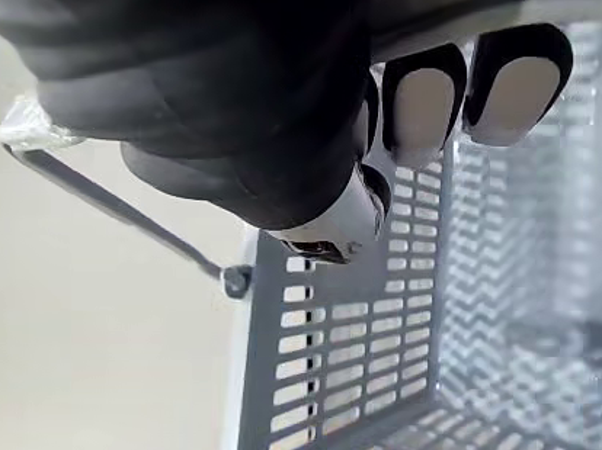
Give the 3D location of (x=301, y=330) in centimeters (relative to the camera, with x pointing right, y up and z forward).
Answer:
(0.1, -6.1, 26.2)

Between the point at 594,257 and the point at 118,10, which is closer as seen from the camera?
the point at 118,10

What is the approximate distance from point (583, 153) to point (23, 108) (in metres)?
0.32

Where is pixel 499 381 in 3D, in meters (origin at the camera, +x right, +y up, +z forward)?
(0.145, -0.114, 0.316)

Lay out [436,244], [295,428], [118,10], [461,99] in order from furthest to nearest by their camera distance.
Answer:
1. [436,244]
2. [295,428]
3. [461,99]
4. [118,10]

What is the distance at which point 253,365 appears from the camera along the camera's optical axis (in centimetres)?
23.8

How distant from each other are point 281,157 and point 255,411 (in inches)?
8.11

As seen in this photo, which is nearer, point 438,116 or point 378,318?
point 438,116

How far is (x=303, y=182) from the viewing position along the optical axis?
0.07 m

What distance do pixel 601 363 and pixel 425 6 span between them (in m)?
0.31

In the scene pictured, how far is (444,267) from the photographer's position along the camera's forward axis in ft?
1.14

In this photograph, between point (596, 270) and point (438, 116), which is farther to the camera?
point (596, 270)

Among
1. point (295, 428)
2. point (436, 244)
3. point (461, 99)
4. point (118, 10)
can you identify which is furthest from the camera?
point (436, 244)

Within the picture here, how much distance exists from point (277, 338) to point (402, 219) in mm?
137

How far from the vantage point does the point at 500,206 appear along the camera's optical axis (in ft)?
1.07

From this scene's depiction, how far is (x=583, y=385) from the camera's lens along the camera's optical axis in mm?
286

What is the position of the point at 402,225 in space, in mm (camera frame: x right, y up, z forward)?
(76, 0, 326)

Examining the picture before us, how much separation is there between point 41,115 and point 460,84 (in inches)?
4.19

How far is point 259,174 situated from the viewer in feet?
0.22

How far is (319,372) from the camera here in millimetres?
274

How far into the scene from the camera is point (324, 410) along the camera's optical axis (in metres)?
0.28

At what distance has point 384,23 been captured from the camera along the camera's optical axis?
0.07 m
